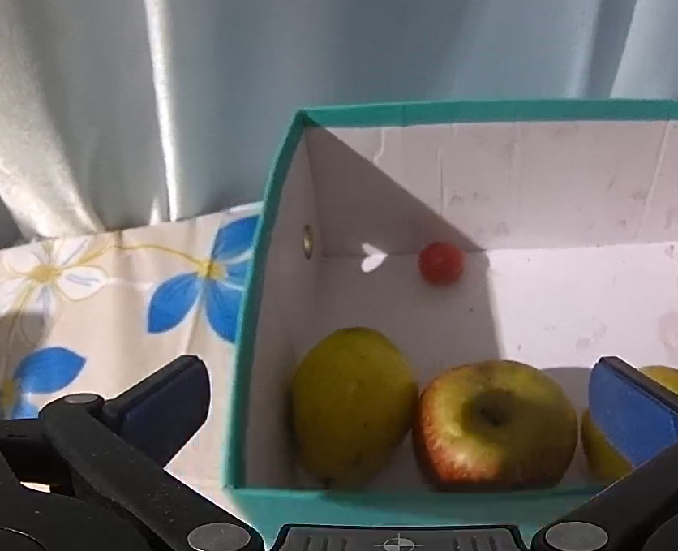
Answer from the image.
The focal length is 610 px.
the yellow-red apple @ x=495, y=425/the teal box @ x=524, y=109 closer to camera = the yellow-red apple
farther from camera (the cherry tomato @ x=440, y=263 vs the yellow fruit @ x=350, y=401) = the cherry tomato
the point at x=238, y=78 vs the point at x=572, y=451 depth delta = 11cm
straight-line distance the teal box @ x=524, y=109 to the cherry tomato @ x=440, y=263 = 11cm
